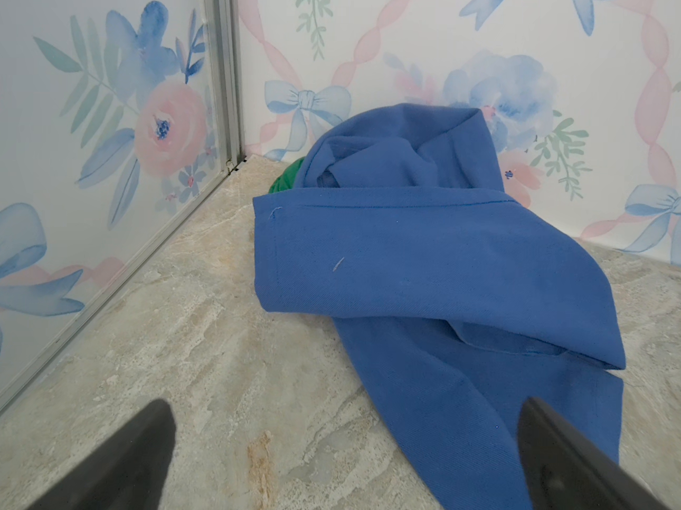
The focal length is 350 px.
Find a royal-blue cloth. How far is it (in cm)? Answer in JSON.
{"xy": [468, 303], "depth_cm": 31.0}
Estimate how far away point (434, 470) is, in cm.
27.6
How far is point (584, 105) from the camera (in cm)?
47.2
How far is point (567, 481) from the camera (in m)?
0.073
